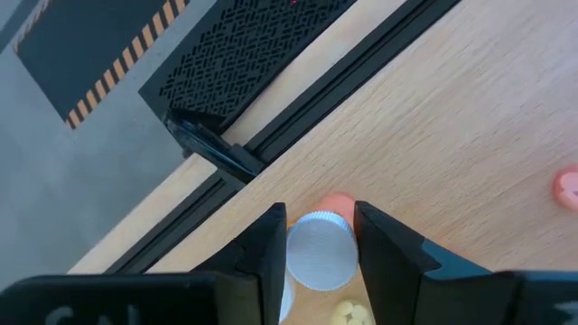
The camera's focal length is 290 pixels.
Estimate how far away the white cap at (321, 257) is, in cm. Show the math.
True size: about 2.7 cm
Edges: (321, 211), (321, 290)
Apparent size = 290 - 211 = 79 px
Distance = focal length * true size / apparent size = 290 * 2.7 / 79 = 9.9 cm
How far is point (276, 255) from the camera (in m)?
0.08
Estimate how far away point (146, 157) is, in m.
1.28
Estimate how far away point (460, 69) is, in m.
0.14
